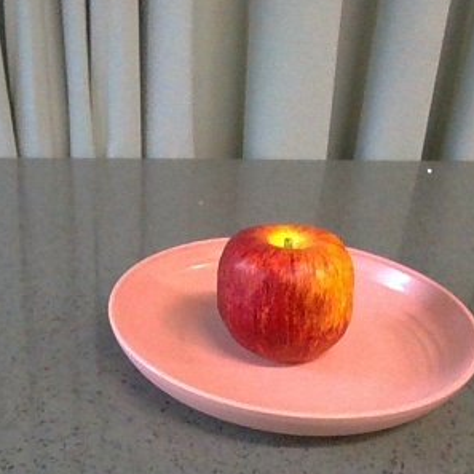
What depth would a depth sensor at the camera report for the apple?
A. 5 cm
B. 16 cm
C. 9 cm
D. 30 cm
D.
How wide is the apple from the gripper's point of view?
A. 4 cm
B. 2 cm
C. 3 cm
D. 7 cm
D.
